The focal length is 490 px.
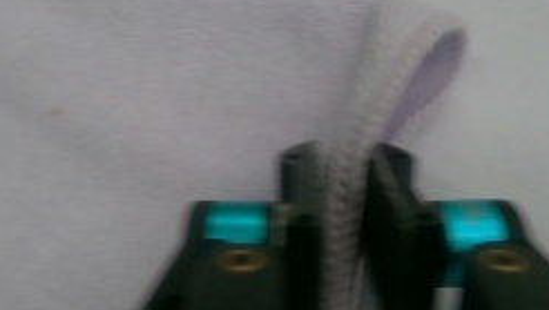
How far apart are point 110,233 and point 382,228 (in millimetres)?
71

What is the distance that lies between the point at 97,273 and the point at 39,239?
20mm

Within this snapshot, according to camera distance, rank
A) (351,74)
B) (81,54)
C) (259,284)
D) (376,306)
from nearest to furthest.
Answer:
(259,284) < (376,306) < (351,74) < (81,54)

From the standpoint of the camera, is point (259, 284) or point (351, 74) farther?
point (351, 74)

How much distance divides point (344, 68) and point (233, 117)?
33 millimetres

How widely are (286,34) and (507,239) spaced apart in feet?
0.264

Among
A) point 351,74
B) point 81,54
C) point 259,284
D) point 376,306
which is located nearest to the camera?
point 259,284

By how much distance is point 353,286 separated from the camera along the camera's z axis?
3.44 inches

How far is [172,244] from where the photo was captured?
4.54 inches

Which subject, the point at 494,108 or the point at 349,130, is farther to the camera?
the point at 494,108

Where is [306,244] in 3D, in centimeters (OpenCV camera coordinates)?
(0.5, 1.4, 7.6)

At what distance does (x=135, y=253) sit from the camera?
0.382ft

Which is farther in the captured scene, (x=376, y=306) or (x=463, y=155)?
(x=463, y=155)

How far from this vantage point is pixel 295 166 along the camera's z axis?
0.092 meters

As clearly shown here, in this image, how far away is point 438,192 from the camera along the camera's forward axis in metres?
0.109

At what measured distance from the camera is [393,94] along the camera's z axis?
0.098m

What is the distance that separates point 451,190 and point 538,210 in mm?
19

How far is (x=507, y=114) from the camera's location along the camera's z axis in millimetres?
117

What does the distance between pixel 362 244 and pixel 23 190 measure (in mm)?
93

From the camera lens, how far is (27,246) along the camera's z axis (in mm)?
122

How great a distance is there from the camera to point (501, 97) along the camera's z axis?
0.120 m

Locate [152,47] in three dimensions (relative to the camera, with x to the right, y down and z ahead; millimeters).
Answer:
(-36, -32, 148)

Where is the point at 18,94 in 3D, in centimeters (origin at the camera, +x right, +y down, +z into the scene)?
(-7.6, -1.8, 14.8)
